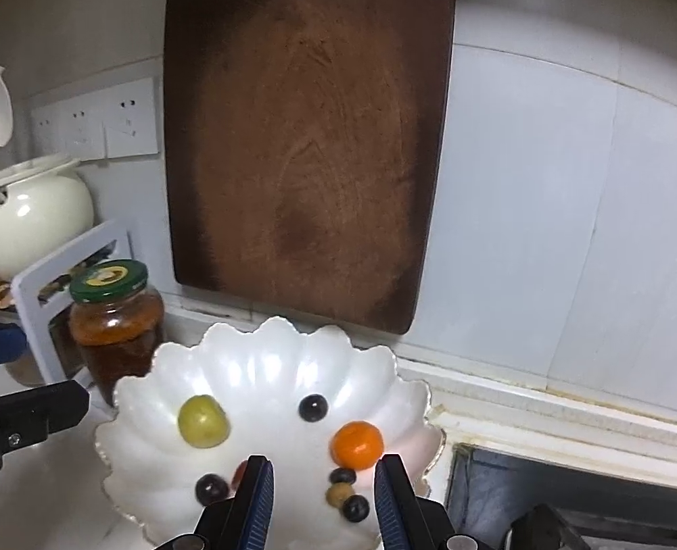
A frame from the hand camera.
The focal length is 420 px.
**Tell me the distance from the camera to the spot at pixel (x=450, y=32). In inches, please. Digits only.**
10.8

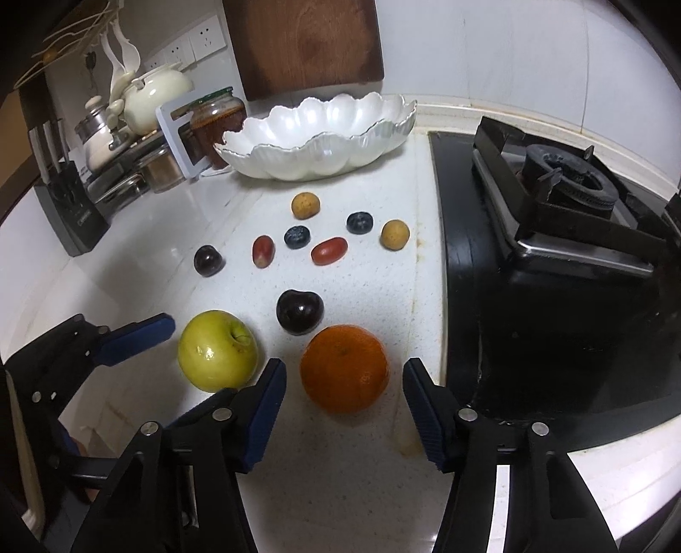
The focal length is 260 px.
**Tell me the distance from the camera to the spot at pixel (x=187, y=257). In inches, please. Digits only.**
9.8

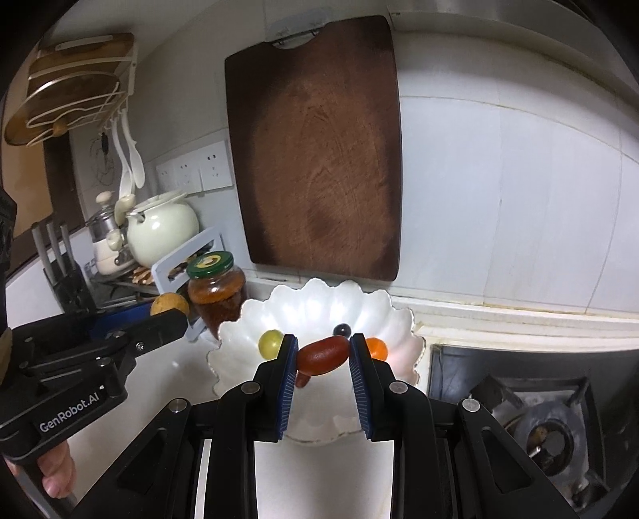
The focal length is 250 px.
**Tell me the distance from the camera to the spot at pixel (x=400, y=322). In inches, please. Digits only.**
13.5

